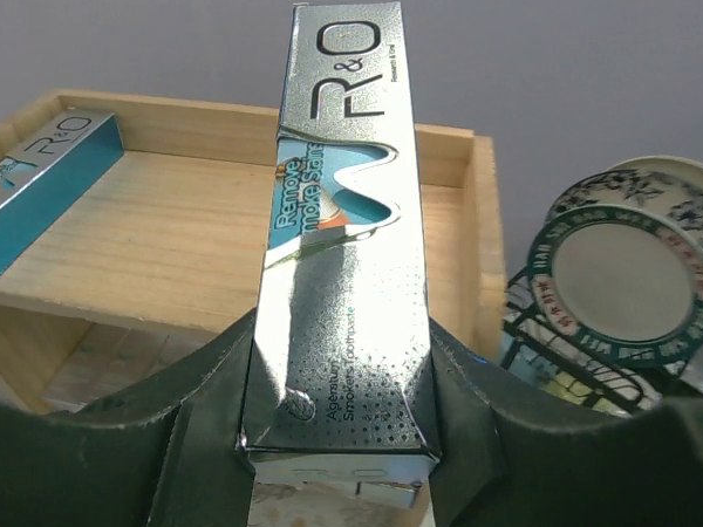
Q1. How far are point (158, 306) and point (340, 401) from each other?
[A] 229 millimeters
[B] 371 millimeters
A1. A

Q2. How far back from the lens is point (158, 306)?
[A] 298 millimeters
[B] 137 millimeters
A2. A

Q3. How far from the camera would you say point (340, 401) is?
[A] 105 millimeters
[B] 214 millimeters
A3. A

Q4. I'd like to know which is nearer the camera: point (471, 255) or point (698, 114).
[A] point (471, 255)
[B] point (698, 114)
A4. A

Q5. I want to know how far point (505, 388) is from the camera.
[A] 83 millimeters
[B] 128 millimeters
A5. A

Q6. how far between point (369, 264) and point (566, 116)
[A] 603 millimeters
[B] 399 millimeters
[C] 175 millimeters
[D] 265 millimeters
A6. A

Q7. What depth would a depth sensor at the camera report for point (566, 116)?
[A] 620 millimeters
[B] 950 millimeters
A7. A

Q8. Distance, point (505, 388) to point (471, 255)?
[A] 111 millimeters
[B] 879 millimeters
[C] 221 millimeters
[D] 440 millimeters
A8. C

